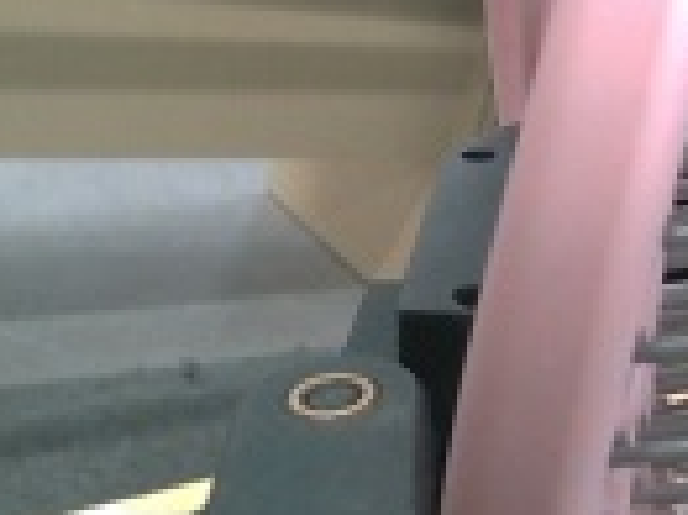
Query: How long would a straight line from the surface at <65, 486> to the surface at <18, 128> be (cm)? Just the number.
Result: 45.9
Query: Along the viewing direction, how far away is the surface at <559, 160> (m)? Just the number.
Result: 0.066
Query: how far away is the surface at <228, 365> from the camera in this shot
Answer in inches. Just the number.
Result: 73.3
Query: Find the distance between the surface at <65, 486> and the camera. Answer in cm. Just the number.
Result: 155.4
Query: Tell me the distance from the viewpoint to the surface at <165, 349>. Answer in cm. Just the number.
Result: 186.1
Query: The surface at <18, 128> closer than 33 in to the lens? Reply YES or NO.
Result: NO
